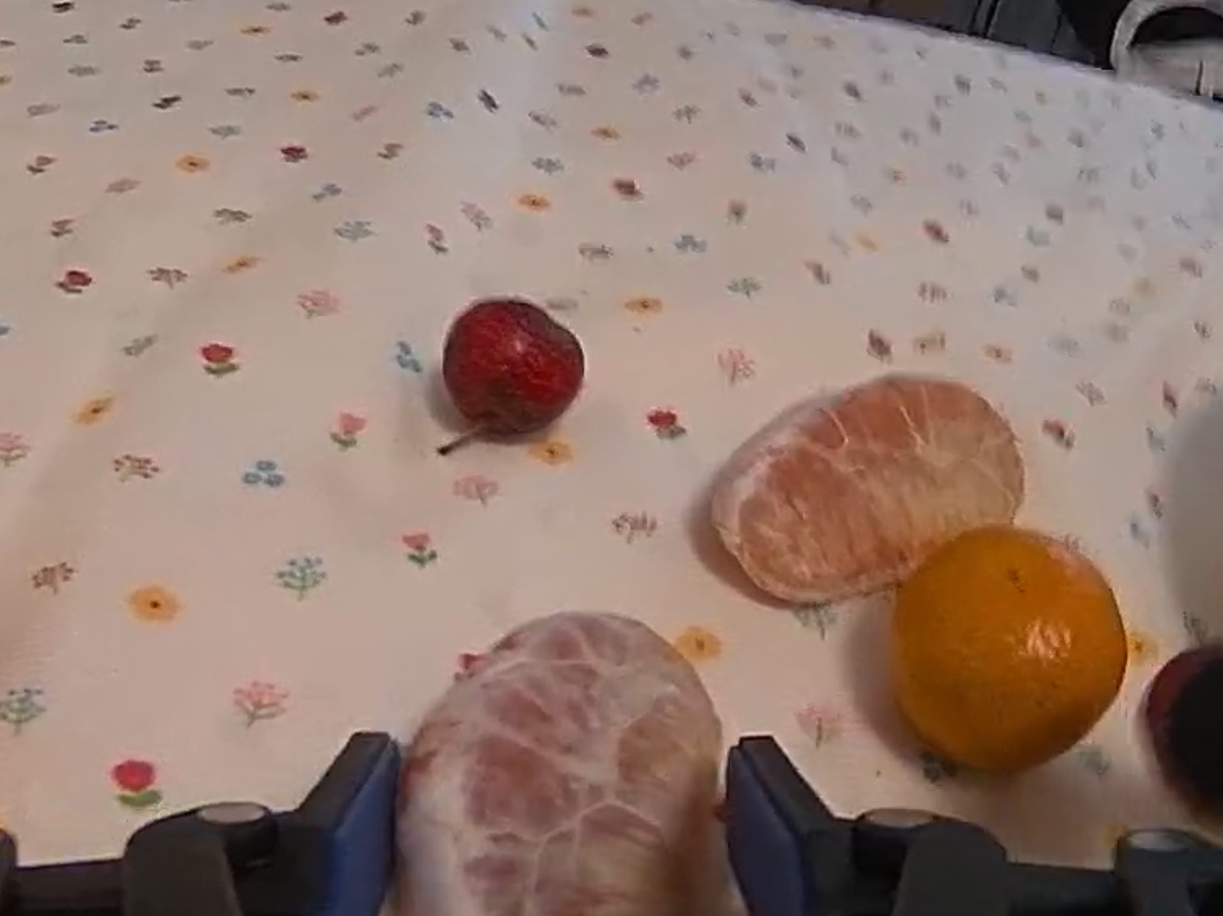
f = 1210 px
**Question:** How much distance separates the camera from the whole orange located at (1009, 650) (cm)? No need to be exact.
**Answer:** About 17 centimetres.

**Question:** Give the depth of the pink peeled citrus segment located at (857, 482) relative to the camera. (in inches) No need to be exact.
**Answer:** About 8 inches.

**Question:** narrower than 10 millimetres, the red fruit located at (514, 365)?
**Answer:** No.

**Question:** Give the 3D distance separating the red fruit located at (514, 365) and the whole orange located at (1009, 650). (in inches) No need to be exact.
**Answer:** About 4 inches.

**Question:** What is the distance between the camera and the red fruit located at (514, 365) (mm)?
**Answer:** About 212 millimetres.

